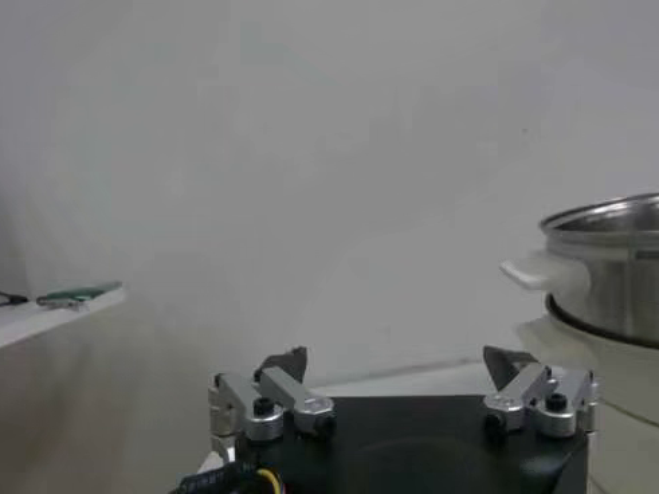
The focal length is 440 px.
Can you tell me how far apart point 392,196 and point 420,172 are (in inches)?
2.11

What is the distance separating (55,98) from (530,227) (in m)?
0.734

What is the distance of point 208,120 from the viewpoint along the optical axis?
2.198 feet

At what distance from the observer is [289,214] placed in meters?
0.669

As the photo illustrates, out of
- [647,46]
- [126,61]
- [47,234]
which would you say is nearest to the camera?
[647,46]

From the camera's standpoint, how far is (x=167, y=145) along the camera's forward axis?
2.246 ft

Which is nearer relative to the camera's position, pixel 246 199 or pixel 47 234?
pixel 246 199

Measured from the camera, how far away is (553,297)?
1.177ft

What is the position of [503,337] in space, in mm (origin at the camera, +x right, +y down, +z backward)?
(266, 138, -646)

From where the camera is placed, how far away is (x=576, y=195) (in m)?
0.601

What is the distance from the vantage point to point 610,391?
11.13 inches

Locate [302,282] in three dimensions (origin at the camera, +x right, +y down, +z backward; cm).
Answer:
(-3.9, 5.4, -68.0)

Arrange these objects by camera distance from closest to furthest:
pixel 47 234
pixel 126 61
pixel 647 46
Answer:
1. pixel 647 46
2. pixel 126 61
3. pixel 47 234

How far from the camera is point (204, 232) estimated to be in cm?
69.2

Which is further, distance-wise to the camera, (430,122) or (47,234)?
(47,234)

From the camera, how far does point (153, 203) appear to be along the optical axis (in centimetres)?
69.9

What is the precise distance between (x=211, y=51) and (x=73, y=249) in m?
0.373

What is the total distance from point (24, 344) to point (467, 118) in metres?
0.780

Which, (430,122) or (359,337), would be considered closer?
(430,122)

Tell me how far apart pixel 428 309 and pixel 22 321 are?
492 mm

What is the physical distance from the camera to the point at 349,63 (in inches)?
24.78

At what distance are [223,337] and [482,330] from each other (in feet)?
1.319

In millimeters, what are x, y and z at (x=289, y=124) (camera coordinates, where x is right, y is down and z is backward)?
(-57, -178, -653)
